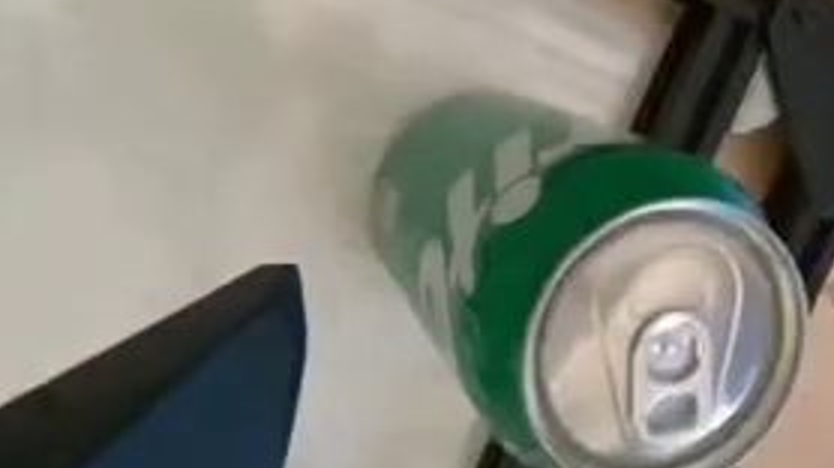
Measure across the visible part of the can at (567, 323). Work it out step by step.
Real size ≈ 5.9 cm
Opposite edges: (522, 458), (631, 140)
Size in the image = √((631 - 522)² + (458 - 140)²) = 336 px
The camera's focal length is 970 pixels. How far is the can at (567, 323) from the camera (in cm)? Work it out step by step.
Distance from the camera = focal length × real size / size in the image = 970 × 5.9 / 336 = 17.0 cm
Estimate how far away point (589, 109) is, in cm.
28.7
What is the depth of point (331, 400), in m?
0.275
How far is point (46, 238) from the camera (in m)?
0.246
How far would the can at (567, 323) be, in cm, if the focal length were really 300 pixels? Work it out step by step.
Distance from the camera = focal length × real size / size in the image = 300 × 5.9 / 336 = 5.3 cm
